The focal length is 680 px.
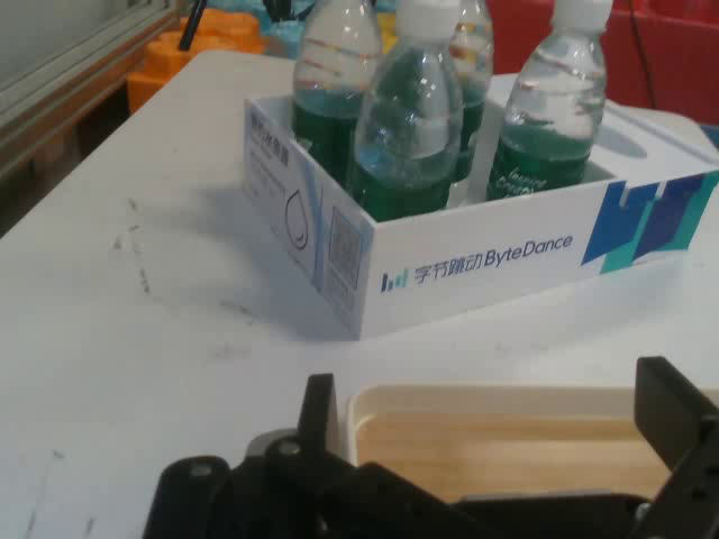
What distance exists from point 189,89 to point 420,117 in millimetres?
421

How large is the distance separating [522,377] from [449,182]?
4.86 inches

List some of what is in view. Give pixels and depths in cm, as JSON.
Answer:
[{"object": "tray", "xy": [494, 432], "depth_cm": 34.5}]

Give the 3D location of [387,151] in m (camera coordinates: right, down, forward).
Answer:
(0.014, -0.064, 0.372)

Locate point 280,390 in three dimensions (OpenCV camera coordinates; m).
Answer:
(-0.044, 0.067, 0.369)

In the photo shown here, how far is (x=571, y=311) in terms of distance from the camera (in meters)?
0.46

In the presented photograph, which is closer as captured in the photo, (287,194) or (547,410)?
(547,410)

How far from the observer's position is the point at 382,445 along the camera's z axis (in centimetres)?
32.7

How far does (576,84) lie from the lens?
41.0 cm

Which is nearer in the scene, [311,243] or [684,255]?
[311,243]

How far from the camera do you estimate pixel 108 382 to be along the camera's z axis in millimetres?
359

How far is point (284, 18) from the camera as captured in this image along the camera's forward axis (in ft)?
3.85

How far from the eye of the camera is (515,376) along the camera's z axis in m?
0.40

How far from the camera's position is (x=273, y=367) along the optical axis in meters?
0.38

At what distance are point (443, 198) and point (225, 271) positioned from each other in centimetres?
15.5

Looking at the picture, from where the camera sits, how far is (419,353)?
0.41m

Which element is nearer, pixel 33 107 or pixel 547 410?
pixel 547 410

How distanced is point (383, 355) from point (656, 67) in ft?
2.84
